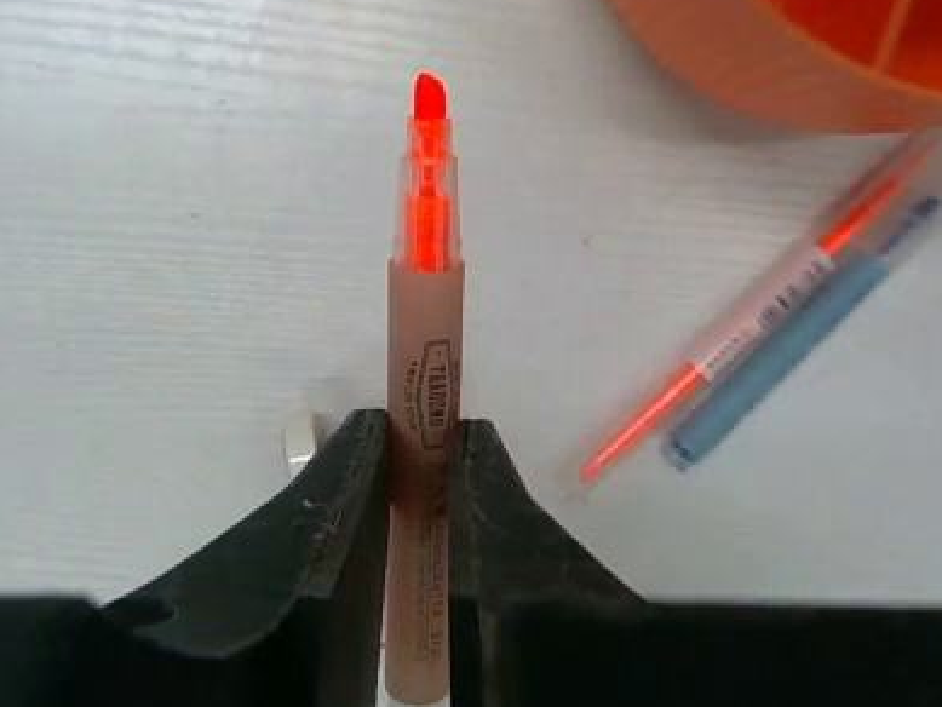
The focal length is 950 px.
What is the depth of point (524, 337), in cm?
26.9
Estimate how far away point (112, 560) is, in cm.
26.8
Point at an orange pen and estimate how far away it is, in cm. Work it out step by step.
Location: (783, 289)
Opposite edges: (589, 480), (933, 136)
Apparent span = √((933 − 589)² + (480 − 136)²) = 486 px
Real span ≈ 13.9 cm
Depth = focal length × real span / apparent span = 950 × 13.9 / 486 = 27.2 cm
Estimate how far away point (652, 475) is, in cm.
27.4
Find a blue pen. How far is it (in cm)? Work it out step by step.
Location: (718, 415)
Opposite edges: (671, 460), (935, 196)
Apparent span = √((935 − 671)² + (460 − 196)²) = 373 px
Real span ≈ 10.6 cm
Depth = focal length × real span / apparent span = 950 × 10.6 / 373 = 27.0 cm
